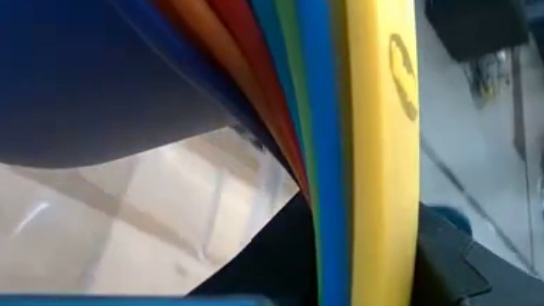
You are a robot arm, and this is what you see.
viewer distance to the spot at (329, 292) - 6.6 cm
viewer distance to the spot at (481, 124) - 371.7 cm
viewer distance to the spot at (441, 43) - 330.5 cm
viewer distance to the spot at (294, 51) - 6.4 cm
